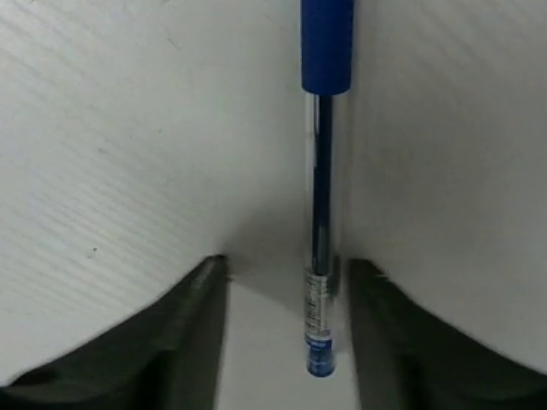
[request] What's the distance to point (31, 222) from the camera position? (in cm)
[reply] Roughly 14.6 centimeters.
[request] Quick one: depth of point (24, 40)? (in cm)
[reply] 12.1 centimeters or so.
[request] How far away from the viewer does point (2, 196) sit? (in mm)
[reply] It's roughly 143 millimeters from the lens.
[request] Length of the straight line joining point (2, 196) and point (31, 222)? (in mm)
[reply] Straight line: 9 millimeters.
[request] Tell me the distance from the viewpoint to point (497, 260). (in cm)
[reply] I'd estimate 14.7 centimeters.
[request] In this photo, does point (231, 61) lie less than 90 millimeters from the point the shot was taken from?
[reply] No.
